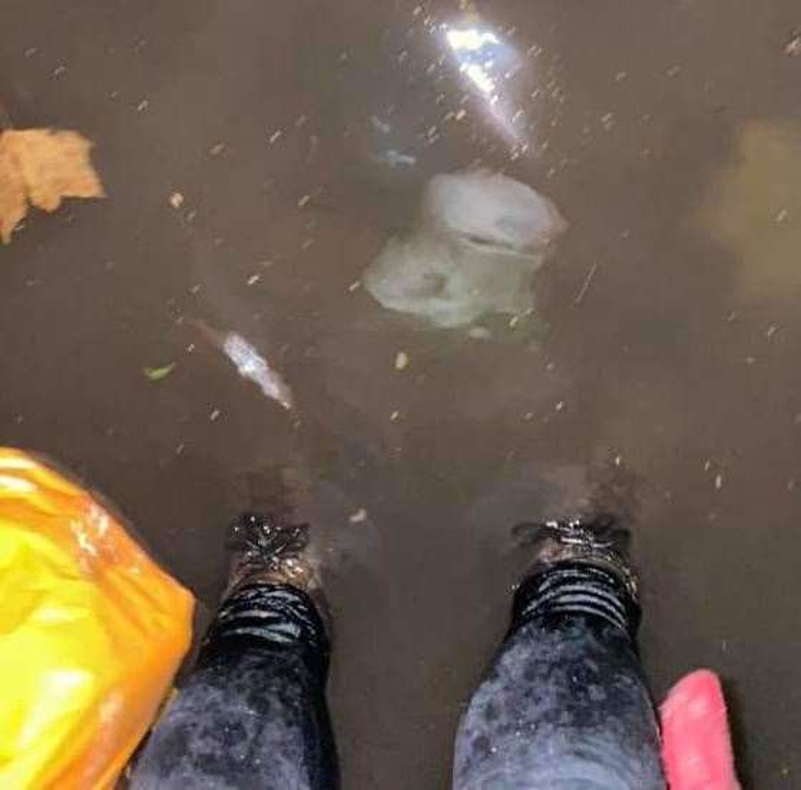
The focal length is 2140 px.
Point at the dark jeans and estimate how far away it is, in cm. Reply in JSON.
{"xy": [502, 729], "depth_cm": 193.4}
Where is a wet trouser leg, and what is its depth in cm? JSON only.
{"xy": [563, 693], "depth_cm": 193.7}
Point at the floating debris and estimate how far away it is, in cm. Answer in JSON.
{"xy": [467, 251], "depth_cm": 216.0}
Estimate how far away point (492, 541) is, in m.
2.109
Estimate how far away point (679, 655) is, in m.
2.067
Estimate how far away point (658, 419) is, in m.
2.111
